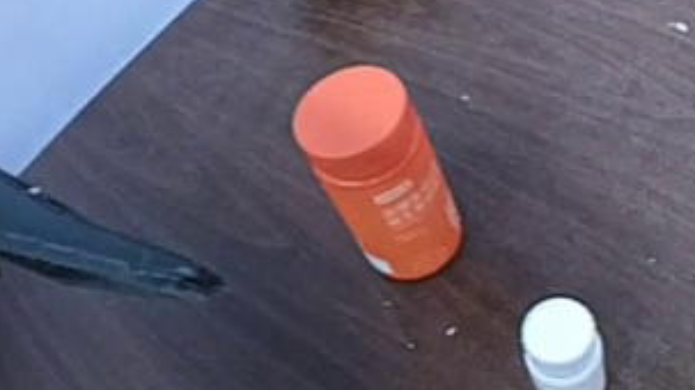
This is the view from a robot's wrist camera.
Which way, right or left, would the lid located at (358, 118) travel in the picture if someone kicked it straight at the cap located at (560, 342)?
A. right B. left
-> A.
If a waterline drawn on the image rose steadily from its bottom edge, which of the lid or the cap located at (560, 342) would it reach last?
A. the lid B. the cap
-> A.
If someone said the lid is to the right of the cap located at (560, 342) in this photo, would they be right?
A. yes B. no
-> B.
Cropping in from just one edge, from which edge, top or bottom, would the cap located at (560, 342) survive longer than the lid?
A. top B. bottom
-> A.
